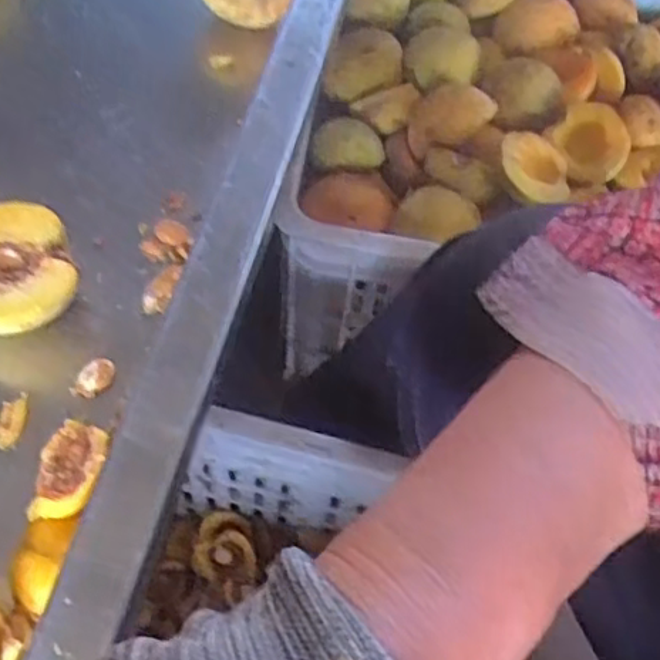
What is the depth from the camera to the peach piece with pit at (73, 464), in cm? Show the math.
Edge pixels: (83, 422), (54, 520)
Actual size parallel to the image plane ≈ 4.1 cm
Size in the image = √((83 − 54)² + (520 − 422)²) = 102 px
Focal length ≈ 790 px
Depth = focal length × actual size / size in the image = 790 × 4.1 / 102 = 31.8 cm
